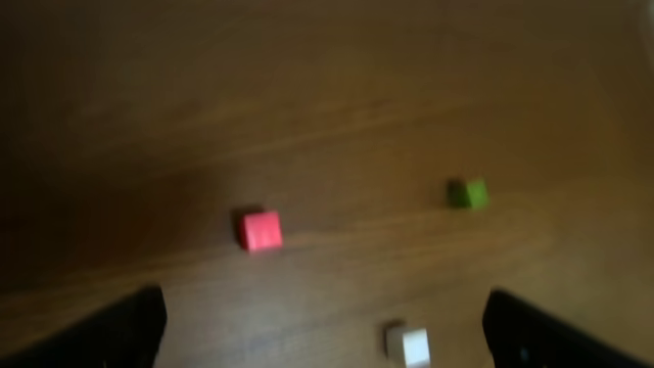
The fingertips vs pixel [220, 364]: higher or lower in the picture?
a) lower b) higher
b
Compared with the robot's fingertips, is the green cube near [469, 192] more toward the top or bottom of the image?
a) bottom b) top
b
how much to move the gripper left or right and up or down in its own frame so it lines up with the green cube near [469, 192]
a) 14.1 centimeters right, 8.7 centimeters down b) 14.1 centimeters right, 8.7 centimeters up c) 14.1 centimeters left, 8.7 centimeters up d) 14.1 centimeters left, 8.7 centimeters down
a
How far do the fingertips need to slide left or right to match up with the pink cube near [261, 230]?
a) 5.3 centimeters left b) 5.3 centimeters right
a
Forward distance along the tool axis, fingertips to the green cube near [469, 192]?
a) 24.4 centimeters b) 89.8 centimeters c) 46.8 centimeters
a
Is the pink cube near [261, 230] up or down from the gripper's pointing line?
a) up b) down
b
